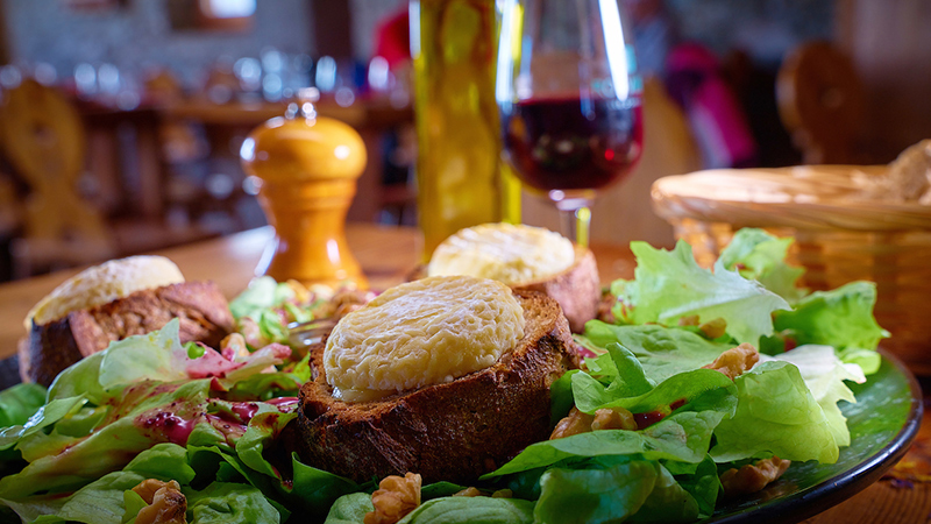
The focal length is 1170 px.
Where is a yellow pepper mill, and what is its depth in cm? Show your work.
Position in the image: (305, 192)
Edge pixels: (298, 94), (314, 283)
Size in the image = √((314 − 298)² + (283 − 94)²) = 190 px
Actual size ≈ 9.6 cm
Depth = focal length × actual size ÷ size in the image = 1170 × 9.6 ÷ 190 = 59.1 cm
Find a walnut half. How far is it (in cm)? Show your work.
Position in the image: (594, 422)
Edge pixels: (553, 430), (632, 417)
Size in the image = √((632 − 553)² + (430 − 417)²) = 80 px
Actual size ≈ 2.3 cm
Depth = focal length × actual size ÷ size in the image = 1170 × 2.3 ÷ 80 = 33.6 cm
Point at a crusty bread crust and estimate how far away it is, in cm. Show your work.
Position in the image: (442, 412)
Edge pixels: (303, 459), (570, 366)
Size in the image = √((570 − 303)² + (459 − 366)²) = 283 px
Actual size ≈ 8.3 cm
Depth = focal length × actual size ÷ size in the image = 1170 × 8.3 ÷ 283 = 34.3 cm
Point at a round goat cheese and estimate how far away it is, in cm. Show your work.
Position in the image: (421, 337)
Edge pixels: (324, 369), (519, 304)
Size in the image = √((519 − 324)² + (369 − 304)²) = 206 px
Actual size ≈ 6.2 cm
Depth = focal length × actual size ÷ size in the image = 1170 × 6.2 ÷ 206 = 35.2 cm
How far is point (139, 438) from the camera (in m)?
0.363
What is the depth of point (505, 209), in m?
0.622
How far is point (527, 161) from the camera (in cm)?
55.7
